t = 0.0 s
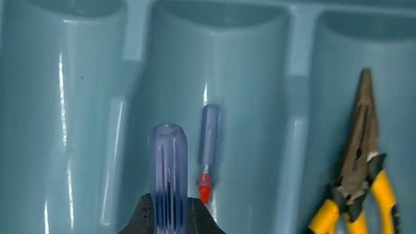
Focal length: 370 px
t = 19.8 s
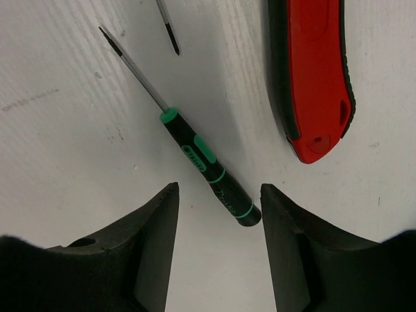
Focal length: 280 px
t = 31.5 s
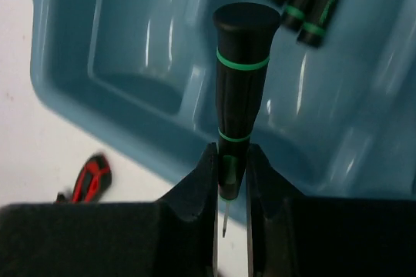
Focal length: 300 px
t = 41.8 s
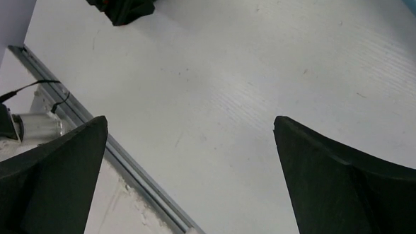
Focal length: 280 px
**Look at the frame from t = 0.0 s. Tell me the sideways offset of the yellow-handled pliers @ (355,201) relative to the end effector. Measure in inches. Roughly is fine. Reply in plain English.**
About 6 inches to the right, I think.

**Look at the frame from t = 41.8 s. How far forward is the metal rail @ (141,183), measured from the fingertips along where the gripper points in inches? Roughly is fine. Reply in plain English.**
It's 4 inches.

